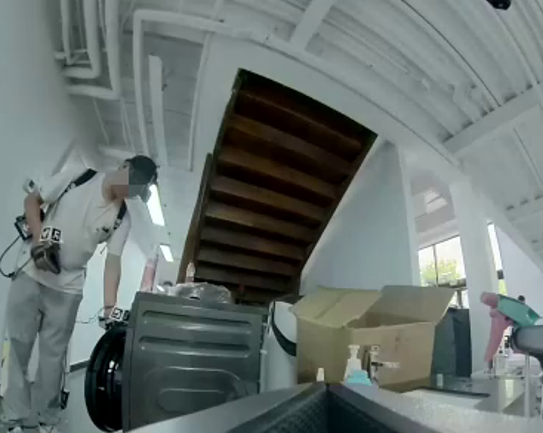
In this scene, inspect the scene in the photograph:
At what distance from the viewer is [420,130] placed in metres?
1.637

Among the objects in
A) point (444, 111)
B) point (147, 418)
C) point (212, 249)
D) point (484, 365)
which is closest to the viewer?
point (147, 418)

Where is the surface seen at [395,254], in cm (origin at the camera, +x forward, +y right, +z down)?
(139.7, 86.8, 24.2)

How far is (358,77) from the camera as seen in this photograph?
1.523 m

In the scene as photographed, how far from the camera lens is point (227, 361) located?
0.722 meters

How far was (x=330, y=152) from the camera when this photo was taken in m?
2.049

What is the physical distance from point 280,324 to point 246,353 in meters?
0.868

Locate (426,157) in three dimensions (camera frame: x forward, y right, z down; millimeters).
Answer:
(1759, 1357, -614)

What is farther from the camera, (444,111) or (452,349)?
(444,111)

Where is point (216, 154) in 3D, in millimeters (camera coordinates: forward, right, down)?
(1890, -446, -509)

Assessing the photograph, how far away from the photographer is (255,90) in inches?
67.58

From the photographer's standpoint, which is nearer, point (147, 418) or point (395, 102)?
point (147, 418)

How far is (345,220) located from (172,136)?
6.126 feet

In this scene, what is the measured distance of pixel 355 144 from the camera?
1.914 meters

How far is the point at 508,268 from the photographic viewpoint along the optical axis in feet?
10.530

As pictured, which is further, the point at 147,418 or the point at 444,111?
the point at 444,111

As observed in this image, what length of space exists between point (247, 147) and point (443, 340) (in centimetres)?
224.8

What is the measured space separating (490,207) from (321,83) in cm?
244.5

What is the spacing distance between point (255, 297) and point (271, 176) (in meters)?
1.393

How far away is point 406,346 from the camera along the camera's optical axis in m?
0.700

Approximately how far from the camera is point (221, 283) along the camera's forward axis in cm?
247.0

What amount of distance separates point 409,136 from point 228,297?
1953 millimetres

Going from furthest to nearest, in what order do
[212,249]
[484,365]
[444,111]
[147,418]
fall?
[212,249] > [444,111] > [484,365] > [147,418]
